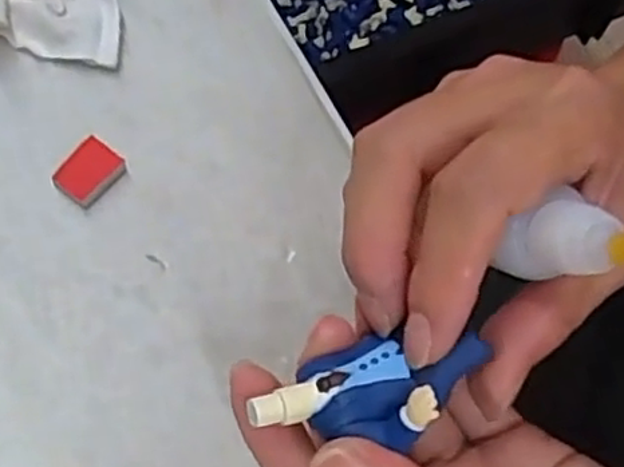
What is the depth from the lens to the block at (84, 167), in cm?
29.8
